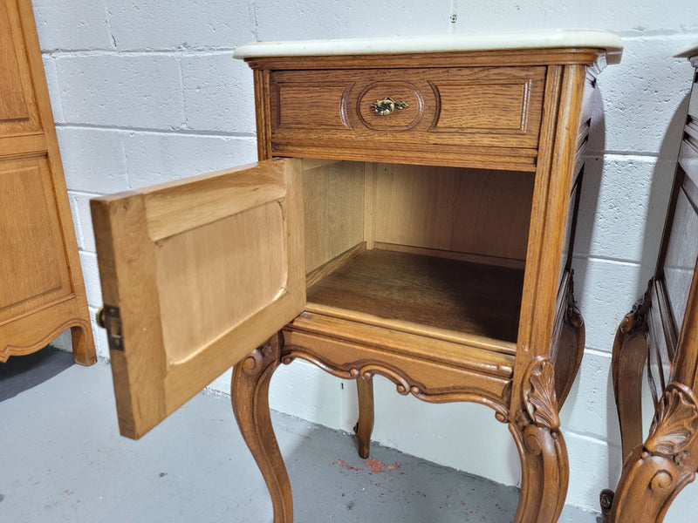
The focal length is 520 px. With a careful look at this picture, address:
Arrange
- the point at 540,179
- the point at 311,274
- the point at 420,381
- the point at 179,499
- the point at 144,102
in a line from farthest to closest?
the point at 144,102 → the point at 179,499 → the point at 311,274 → the point at 420,381 → the point at 540,179

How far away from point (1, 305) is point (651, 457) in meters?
1.77

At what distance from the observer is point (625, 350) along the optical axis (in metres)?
1.13

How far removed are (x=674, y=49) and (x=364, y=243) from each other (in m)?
0.76

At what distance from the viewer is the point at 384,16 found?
122 cm

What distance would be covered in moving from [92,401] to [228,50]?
1.20m

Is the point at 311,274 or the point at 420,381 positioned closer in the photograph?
the point at 420,381

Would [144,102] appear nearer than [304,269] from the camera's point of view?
No

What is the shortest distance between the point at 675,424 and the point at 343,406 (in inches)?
40.0

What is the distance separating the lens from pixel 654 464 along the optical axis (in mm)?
702

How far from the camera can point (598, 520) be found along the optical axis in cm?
129

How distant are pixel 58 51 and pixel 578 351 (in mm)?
1764

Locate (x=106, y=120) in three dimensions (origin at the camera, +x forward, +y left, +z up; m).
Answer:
(1.66, 0.77, 0.45)

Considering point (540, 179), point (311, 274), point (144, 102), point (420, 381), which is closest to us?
point (540, 179)

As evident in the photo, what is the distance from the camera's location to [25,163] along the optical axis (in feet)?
5.47

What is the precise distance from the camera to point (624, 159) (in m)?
1.08

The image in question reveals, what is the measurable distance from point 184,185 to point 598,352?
3.39ft

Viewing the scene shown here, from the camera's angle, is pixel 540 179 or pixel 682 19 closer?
pixel 540 179

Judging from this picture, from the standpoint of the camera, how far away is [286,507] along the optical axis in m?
1.13

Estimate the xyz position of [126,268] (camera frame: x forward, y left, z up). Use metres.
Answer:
(0.55, 0.23, -0.01)

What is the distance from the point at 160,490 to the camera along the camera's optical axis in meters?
1.34

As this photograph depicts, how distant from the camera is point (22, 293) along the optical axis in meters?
1.70

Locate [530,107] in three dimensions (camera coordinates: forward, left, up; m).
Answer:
(0.68, -0.24, 0.20)
